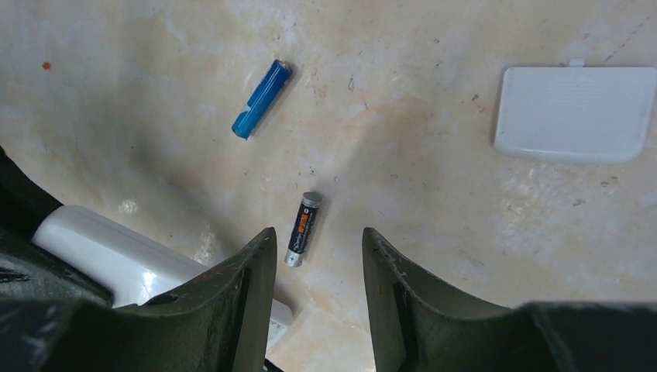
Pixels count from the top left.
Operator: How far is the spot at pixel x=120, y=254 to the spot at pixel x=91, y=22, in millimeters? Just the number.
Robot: 142
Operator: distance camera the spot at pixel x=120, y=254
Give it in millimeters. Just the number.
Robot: 151
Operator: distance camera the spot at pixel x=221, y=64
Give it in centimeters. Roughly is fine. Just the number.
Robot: 17
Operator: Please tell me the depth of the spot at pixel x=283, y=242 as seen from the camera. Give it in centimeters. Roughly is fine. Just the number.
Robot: 19
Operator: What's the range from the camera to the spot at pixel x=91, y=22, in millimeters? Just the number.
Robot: 195
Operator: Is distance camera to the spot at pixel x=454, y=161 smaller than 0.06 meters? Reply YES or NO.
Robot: NO.
